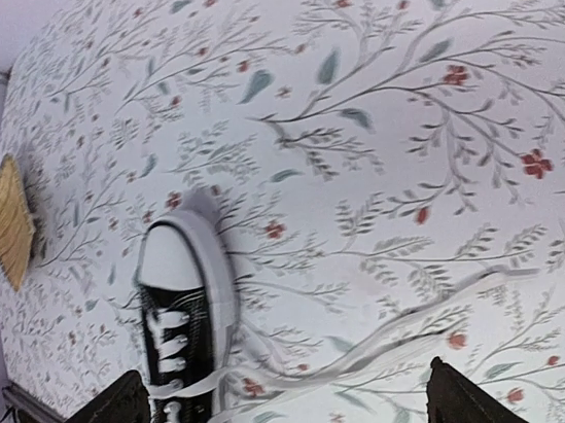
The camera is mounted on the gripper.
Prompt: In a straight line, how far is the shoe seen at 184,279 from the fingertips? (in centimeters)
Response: 15 cm.

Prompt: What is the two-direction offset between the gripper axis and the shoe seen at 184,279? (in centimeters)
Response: Left 7 cm, then down 5 cm.

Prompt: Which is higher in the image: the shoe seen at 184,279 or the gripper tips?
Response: The shoe seen at 184,279.

